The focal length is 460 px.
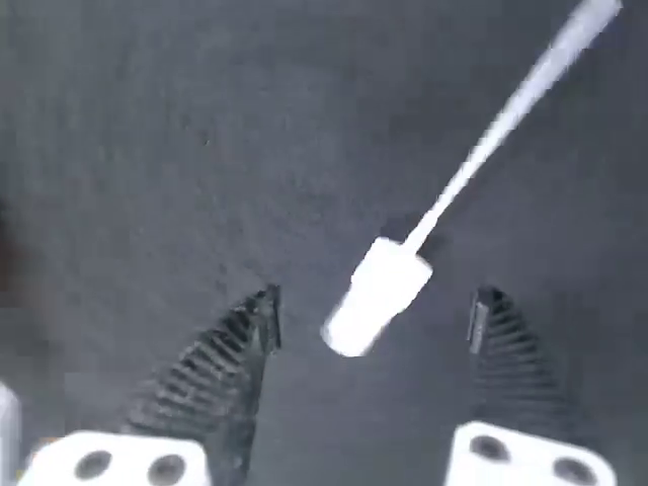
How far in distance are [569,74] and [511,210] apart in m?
0.050

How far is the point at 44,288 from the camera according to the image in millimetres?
180

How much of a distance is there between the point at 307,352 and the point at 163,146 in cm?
9.7

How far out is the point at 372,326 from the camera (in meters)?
0.183

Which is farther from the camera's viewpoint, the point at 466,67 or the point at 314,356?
the point at 314,356

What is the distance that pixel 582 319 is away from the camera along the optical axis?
183mm

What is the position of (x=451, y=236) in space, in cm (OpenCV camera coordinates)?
(5.0, 0.0, 17.4)

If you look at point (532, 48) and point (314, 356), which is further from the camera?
point (314, 356)

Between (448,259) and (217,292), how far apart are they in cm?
9.0

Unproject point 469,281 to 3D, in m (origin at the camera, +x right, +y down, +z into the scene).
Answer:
(0.059, 0.017, 0.179)

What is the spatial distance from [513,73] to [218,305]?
13.7 cm

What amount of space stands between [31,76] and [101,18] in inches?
1.27

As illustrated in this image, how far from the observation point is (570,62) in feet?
0.515

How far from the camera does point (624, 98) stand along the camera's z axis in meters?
0.160

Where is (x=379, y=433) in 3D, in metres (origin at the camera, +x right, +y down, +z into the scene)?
(0.026, 0.084, 0.197)

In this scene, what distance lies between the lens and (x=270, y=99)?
0.161 m

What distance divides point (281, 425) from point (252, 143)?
118 millimetres

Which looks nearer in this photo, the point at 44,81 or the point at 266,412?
the point at 44,81

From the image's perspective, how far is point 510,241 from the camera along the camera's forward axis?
17.4 cm

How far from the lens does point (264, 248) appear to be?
17.6cm

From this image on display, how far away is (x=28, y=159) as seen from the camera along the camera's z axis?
0.167m
